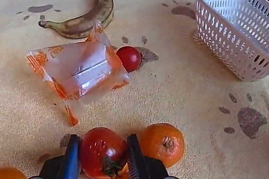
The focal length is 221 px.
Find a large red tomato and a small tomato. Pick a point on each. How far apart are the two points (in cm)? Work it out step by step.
Large red tomato: pixel (102, 153), depth ≈ 11.2 cm
Small tomato: pixel (129, 59), depth ≈ 24.2 cm
Difference across the image ≈ 7.1 cm
Depth difference = 24.2 − 11.2 = 13.0 cm
Straight-line distance = √(difference across the image² + depth difference²) = √(7.1² + 13.0²) = 14.8 cm
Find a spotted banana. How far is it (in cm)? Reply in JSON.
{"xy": [85, 15], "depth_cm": 28.9}
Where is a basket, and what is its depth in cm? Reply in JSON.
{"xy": [234, 28], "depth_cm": 19.9}
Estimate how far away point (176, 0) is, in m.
0.371
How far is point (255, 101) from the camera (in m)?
0.229
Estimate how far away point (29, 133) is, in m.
0.200
